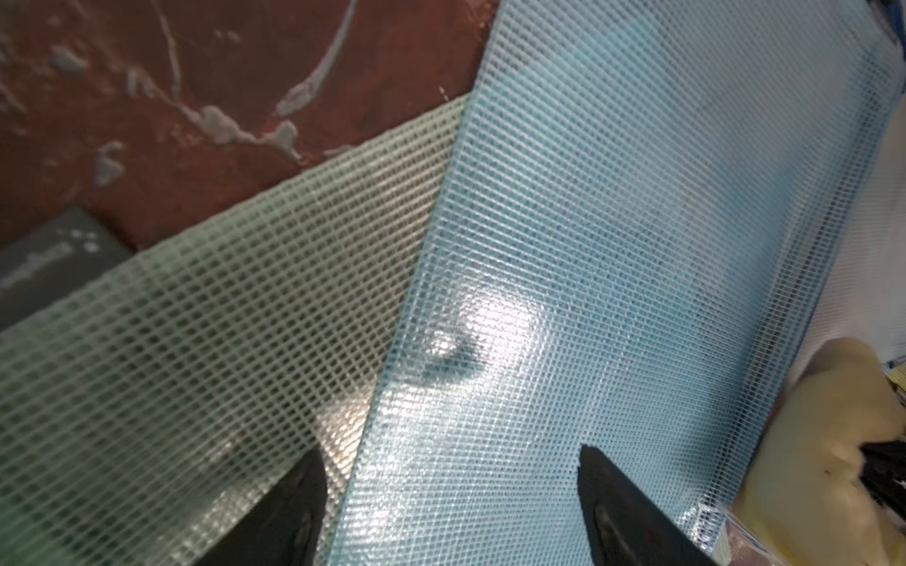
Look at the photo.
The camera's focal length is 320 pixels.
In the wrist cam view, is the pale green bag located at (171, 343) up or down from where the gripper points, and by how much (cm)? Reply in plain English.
3.7 centimeters up in the tool frame.
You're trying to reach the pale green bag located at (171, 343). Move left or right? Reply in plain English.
It's left for the pale green bag located at (171, 343).
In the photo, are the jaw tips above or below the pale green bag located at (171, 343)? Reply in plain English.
The jaw tips appear below the pale green bag located at (171, 343) in the photo.
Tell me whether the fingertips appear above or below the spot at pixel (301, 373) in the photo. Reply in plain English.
The fingertips appear below the spot at pixel (301, 373) in the photo.
